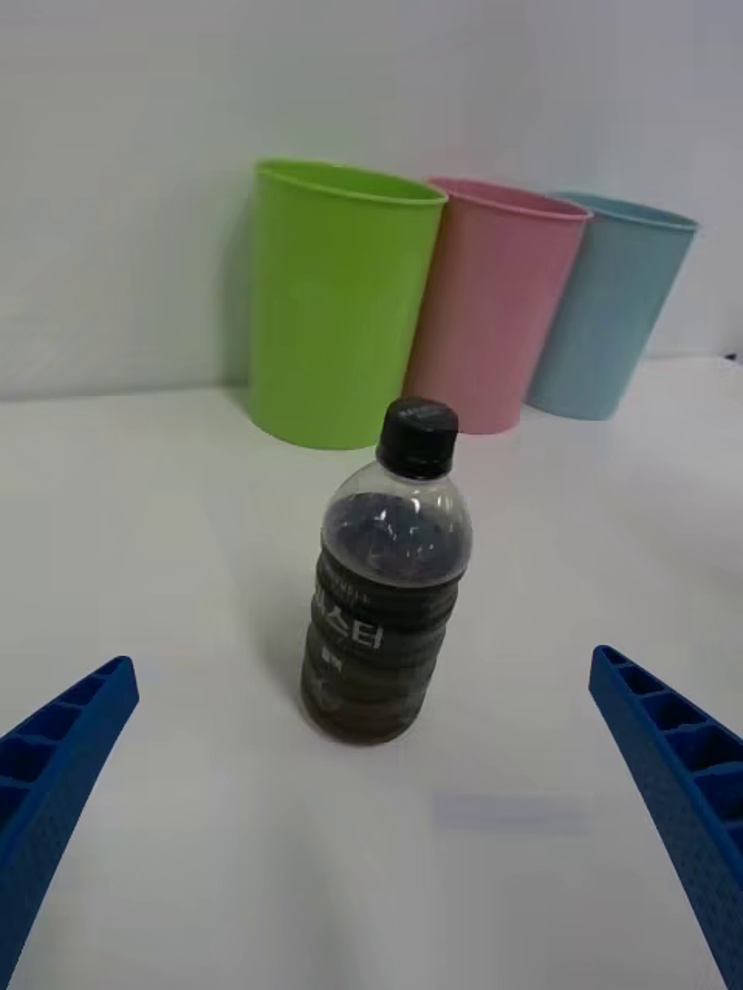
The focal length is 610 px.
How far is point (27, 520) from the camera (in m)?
0.432
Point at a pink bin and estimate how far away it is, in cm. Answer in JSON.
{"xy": [496, 276], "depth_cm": 55.5}
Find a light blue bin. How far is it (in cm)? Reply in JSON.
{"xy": [623, 269], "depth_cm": 62.3}
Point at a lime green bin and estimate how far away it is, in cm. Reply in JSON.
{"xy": [339, 283], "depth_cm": 48.8}
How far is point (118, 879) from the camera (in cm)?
25.1
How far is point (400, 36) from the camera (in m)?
0.539
